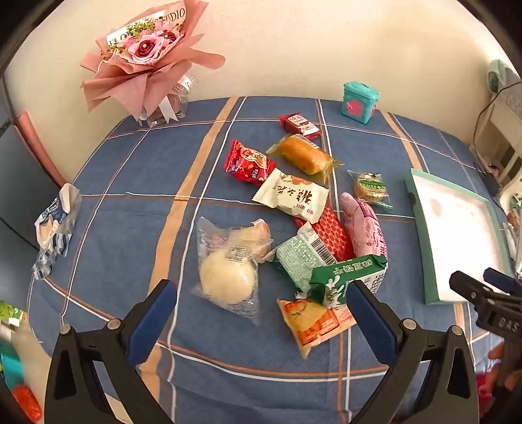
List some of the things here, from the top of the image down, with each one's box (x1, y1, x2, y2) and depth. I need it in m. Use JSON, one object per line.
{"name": "teal plastic container", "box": [341, 82, 380, 124], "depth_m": 0.351}
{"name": "red snack packet", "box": [279, 113, 322, 140], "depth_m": 0.351}
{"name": "yellow packaged bread", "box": [267, 134, 342, 184], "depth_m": 0.290}
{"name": "red snack packet", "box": [223, 139, 276, 186], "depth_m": 0.267}
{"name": "beige snack packet", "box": [252, 168, 329, 224], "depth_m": 0.248}
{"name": "green snack packet", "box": [354, 173, 392, 210], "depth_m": 0.264}
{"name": "pink snack package", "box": [340, 192, 387, 258], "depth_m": 0.211}
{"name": "red snack packet", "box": [292, 204, 356, 262], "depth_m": 0.245}
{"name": "green snack packet", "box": [263, 222, 337, 293], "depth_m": 0.208}
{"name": "round bread in plastic", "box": [200, 249, 256, 305], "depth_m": 0.172}
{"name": "green snack box", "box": [308, 255, 387, 308], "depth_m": 0.153}
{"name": "yellow packaged bread", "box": [277, 299, 356, 358], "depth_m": 0.169}

